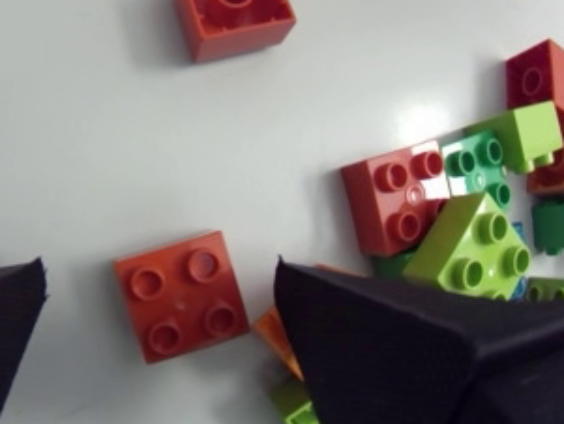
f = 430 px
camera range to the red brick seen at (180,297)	11 centimetres
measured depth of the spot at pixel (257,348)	14 centimetres
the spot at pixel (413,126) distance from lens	16 centimetres
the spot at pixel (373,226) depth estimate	14 centimetres
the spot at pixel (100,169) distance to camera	12 centimetres
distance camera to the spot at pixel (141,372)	13 centimetres
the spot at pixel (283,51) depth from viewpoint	14 centimetres
